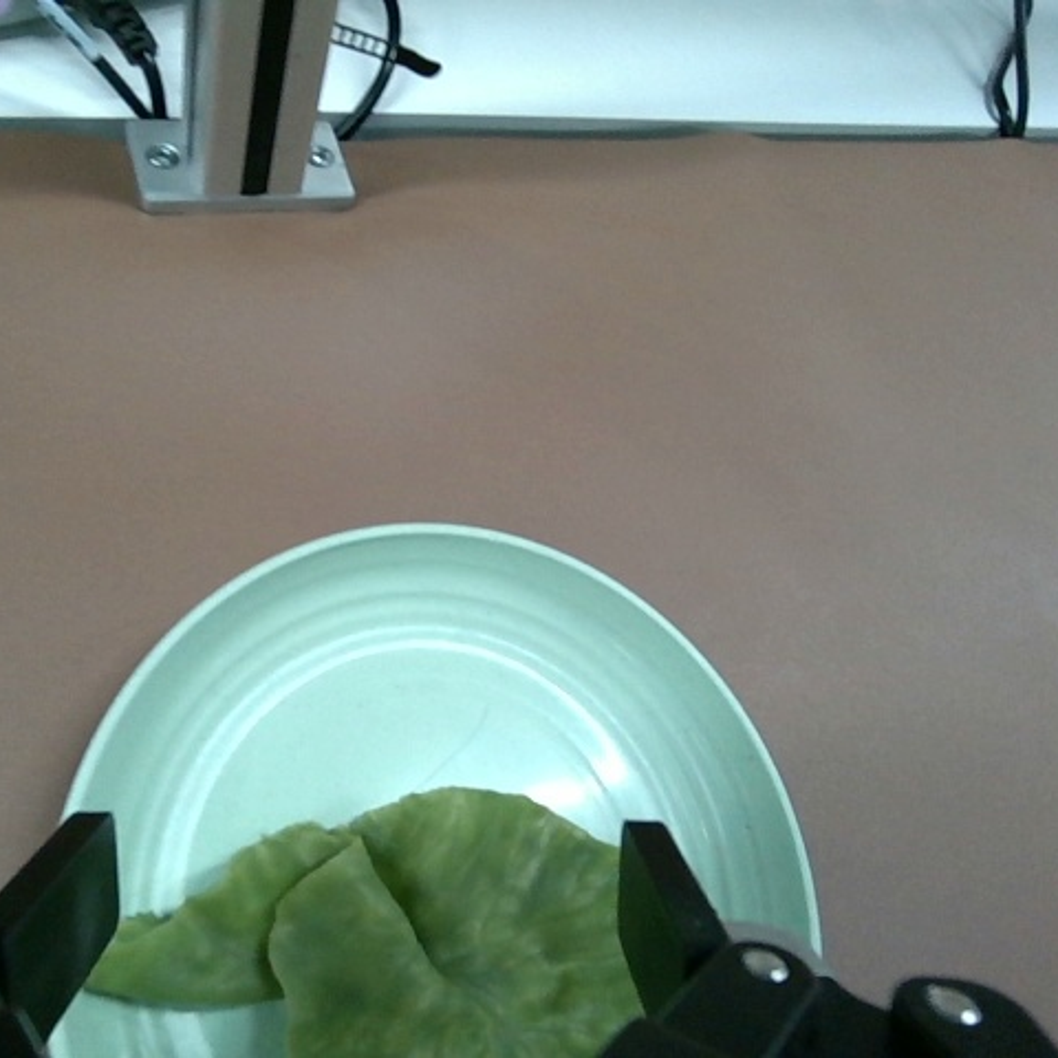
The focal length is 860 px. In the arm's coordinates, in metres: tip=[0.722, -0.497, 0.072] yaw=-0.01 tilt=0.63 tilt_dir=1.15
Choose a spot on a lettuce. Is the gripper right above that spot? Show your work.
Lettuce: pixel (417, 926)
Where the gripper would land: (326, 887)
Error right in the picture ≈ 0.024 m
Error up in the picture ≈ -0.009 m
Picture right, in the arm's axes = (cos(yaw), sin(yaw)) = (cos(-0.01), sin(-0.01)) = (1.000, -0.010)
Picture up, in the arm's axes = (-sin(yaw), cos(yaw)) = (0.010, 1.000)
Move = error right × picture right + error up × picture up = 0.024 × (1.000, -0.010) + (-0.009) × (0.010, 1.000) = (0.024, -0.009) m
Target = tip + move = (0.722, -0.497) + (0.024, -0.009) = (0.746, -0.506) m
Distance to move = √(0.024² + (-0.009)²) = 0.026 m
Lined up (within 0.02 m)? 0.026 ≥ 0.02, so no
